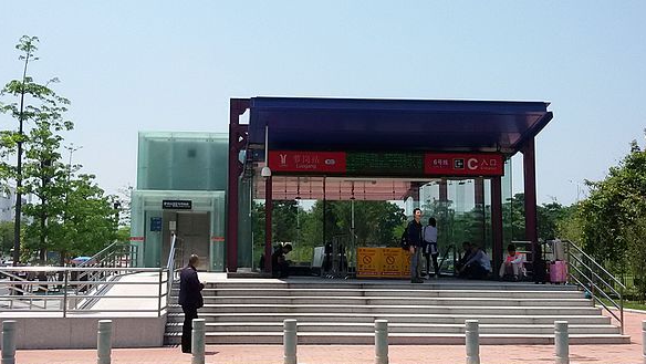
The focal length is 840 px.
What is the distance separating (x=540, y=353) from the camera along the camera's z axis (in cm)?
1576

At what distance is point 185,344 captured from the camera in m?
15.4

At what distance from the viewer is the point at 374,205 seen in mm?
25586

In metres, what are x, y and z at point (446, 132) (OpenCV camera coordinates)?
(3.33, -1.35, 22.81)

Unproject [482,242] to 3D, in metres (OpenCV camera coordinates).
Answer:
(4.72, 1.80, 25.13)

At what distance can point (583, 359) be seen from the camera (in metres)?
15.0

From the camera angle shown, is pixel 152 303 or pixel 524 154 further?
pixel 524 154

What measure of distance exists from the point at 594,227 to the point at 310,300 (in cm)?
2181

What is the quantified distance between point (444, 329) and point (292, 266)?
8354 mm

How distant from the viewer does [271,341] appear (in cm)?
1698

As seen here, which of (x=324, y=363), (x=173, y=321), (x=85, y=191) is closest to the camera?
(x=324, y=363)

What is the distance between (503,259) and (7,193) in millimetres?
19124

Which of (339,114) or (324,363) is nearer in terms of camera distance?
(324,363)

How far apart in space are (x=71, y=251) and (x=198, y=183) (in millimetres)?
11194

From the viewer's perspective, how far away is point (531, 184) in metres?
23.3

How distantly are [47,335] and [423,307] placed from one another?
8058mm

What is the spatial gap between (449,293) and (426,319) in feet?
6.25

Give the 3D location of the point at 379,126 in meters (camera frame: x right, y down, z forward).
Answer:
(1.51, -1.47, 22.33)

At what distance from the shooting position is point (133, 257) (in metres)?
31.8

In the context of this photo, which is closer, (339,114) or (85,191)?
(339,114)

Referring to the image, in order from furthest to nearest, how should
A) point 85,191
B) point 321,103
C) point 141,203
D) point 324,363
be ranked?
point 85,191 → point 141,203 → point 321,103 → point 324,363

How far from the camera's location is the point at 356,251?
76.8 ft

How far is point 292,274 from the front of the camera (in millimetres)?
25083
